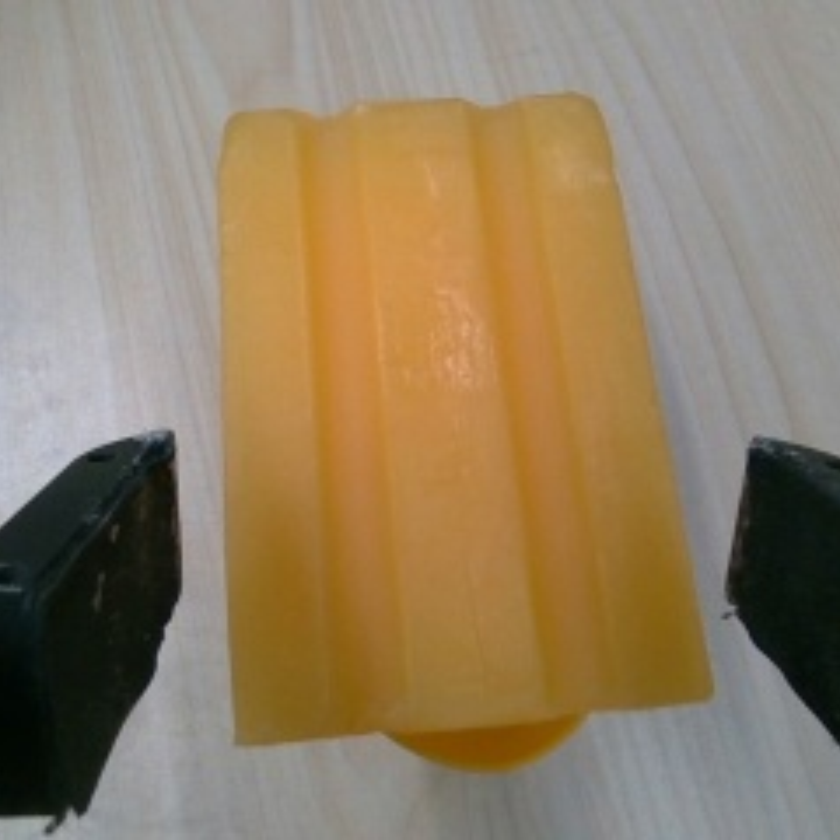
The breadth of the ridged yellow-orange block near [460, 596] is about 0.07m.
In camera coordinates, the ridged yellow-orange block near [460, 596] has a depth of 0.12m.
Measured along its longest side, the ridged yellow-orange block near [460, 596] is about 0.12m.
